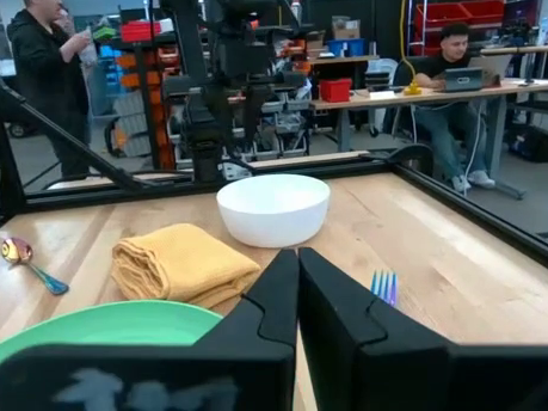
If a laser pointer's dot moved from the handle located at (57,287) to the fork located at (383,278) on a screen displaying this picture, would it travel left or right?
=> right
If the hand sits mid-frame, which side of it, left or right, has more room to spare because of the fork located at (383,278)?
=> left
